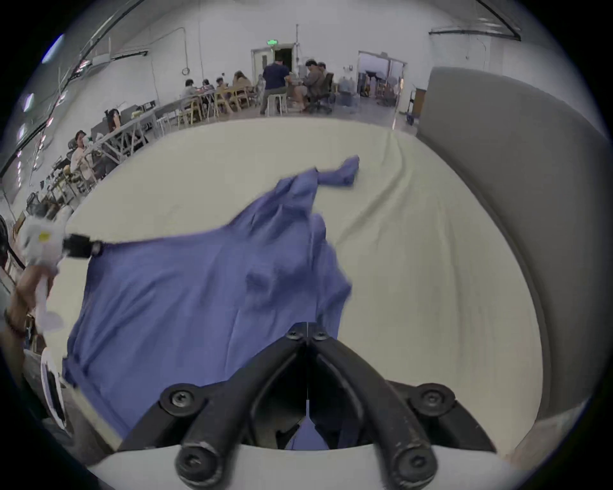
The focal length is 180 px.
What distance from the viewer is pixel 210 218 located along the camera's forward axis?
33.4 centimetres

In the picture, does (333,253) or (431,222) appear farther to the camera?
(431,222)

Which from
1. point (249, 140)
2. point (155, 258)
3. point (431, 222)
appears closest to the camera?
point (155, 258)

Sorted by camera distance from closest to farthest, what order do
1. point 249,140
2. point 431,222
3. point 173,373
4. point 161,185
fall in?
point 173,373 < point 431,222 < point 161,185 < point 249,140

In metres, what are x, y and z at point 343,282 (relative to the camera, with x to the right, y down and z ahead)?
(0.053, 0.053, 0.252)

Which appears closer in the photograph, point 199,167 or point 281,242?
point 281,242

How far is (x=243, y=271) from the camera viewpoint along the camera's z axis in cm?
25.2

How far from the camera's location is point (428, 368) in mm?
167

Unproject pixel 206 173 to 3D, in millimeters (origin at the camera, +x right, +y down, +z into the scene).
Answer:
(-300, -216, 464)

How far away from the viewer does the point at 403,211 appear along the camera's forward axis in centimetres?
36.5

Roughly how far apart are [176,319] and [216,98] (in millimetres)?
5064

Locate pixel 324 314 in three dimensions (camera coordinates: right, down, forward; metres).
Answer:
(0.024, 0.088, 0.221)

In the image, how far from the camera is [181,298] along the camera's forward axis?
0.221 m

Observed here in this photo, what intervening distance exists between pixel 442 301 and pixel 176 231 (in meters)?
0.506

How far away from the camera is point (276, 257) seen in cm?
26.6

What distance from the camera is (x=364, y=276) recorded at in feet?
0.854

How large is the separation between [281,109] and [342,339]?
14.064 feet

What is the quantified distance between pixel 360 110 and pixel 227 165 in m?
5.516

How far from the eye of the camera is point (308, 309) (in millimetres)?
223

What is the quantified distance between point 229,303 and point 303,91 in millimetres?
4221

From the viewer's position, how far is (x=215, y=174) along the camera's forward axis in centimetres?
45.5

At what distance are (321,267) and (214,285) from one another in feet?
0.524

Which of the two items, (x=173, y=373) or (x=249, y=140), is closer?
(x=173, y=373)
